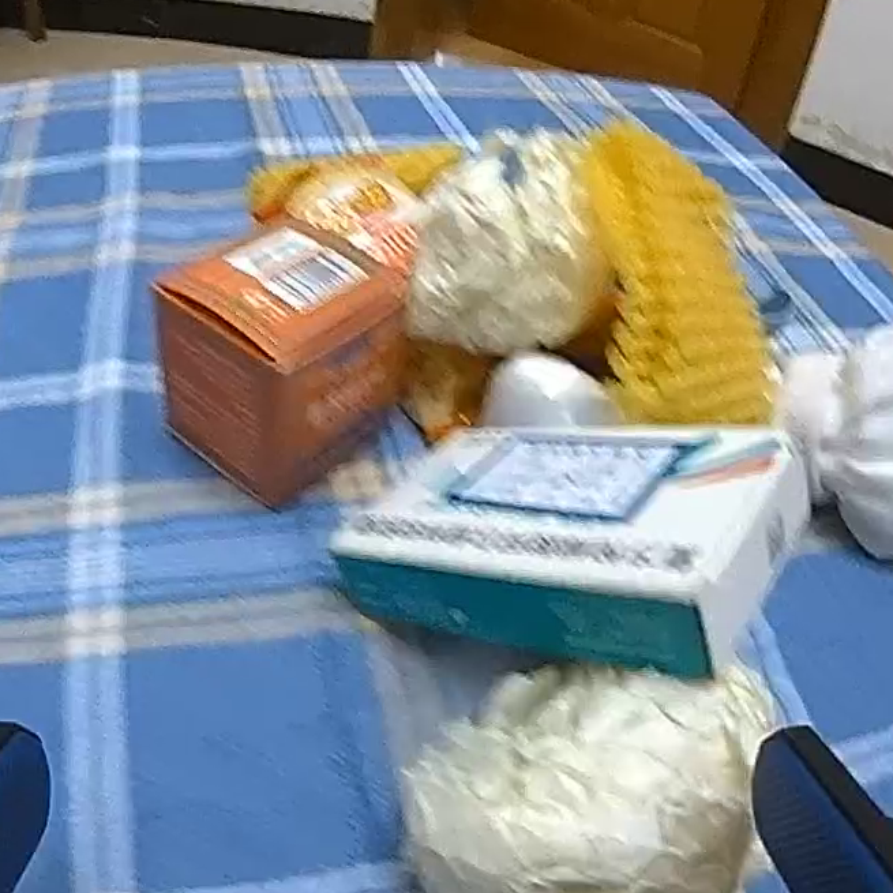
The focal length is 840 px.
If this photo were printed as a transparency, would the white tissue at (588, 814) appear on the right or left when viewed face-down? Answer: Left.
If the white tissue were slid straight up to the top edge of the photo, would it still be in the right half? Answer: Yes.
